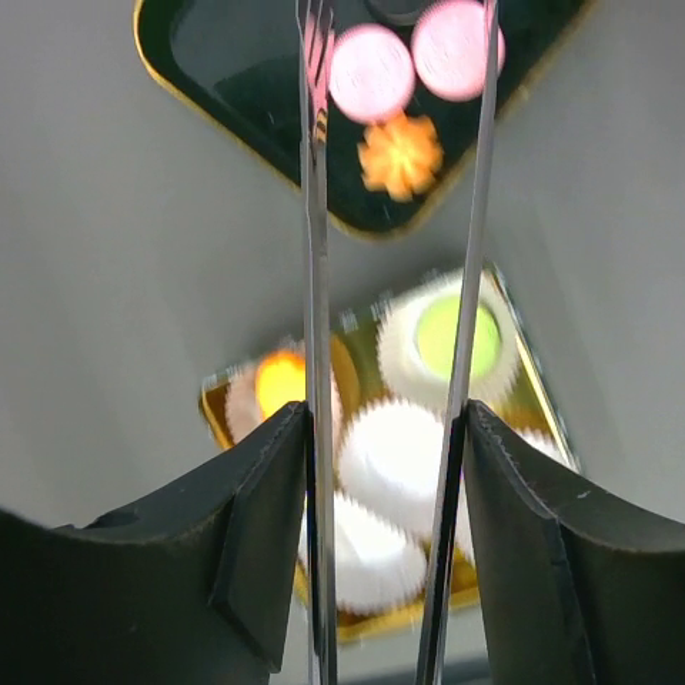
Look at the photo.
**Which appears later when sweeping across the photo from right to left, the green cookie at (458, 333) or the orange cookie at (280, 383)?**
the orange cookie

**If a tape measure were stretched from the green cookie at (458, 333) to the orange cookie at (280, 383), which way would it unroll in the image, left or right?**
left

